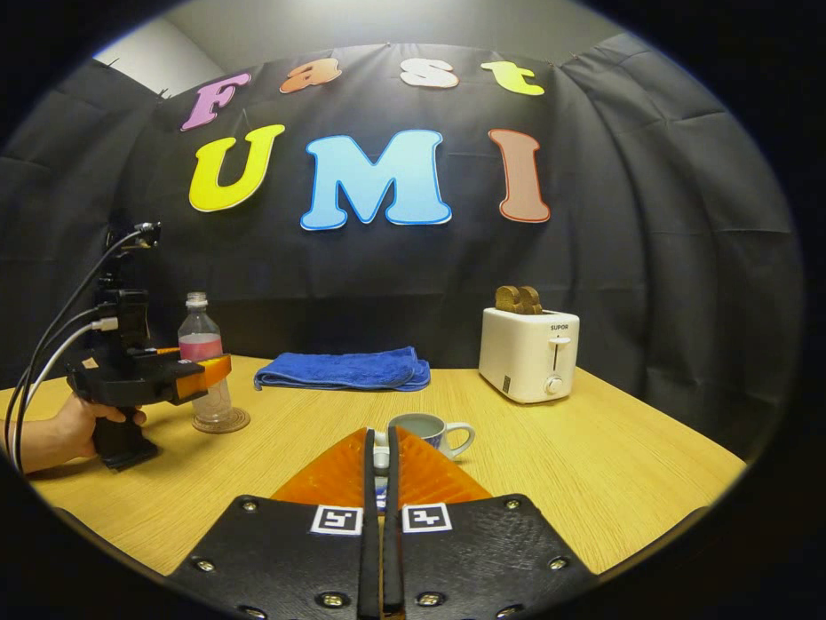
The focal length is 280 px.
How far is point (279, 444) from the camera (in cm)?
30.6
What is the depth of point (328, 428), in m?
0.361
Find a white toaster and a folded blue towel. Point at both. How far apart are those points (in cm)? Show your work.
White toaster: pixel (529, 353), depth ≈ 39.3 cm
Folded blue towel: pixel (341, 369), depth ≈ 55.7 cm
Offset in the image plane ≈ 31.7 cm
Depth offset = 55.7 - 39.3 = 16.4 cm
Straight-line distance = √(offset in the image plane² + depth offset²) = √(31.7² + 16.4²) = 35.7 cm
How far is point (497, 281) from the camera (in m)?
0.617
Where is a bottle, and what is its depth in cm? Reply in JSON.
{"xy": [203, 348], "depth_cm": 30.1}
